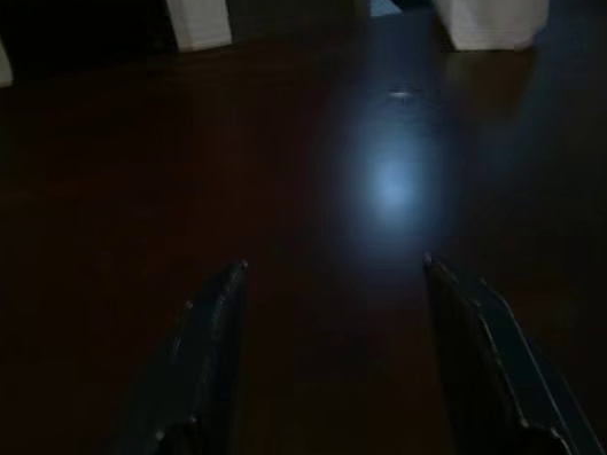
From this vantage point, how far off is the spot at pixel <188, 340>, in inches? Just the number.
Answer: 3.2
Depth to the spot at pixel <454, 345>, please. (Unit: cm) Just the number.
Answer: 9.1
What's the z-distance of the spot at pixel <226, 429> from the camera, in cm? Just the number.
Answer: 8.3
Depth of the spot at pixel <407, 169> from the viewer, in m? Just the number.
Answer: 0.397
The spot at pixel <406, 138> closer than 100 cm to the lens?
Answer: Yes.
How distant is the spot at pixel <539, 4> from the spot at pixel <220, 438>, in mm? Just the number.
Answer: 643
